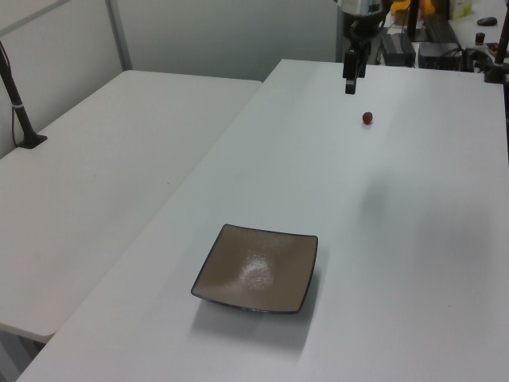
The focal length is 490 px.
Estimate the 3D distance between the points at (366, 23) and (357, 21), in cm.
3.0
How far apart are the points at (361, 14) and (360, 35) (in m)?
0.041
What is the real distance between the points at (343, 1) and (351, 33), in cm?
6.6
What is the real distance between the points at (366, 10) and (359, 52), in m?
0.091
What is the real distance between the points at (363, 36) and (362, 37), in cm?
0.3
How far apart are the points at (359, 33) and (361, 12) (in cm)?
4.5
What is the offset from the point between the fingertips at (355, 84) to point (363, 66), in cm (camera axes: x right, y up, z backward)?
2.1, 4.6, -1.3
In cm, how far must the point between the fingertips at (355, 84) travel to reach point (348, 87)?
5.8
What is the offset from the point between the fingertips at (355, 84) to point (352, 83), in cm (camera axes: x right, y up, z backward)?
-1.9, -1.1, 5.8
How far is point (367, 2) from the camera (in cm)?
96.9
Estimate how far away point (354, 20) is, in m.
1.004
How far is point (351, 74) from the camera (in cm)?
103.8
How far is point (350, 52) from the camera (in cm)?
101.5
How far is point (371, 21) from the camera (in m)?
1.000
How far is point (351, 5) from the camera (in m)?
0.983
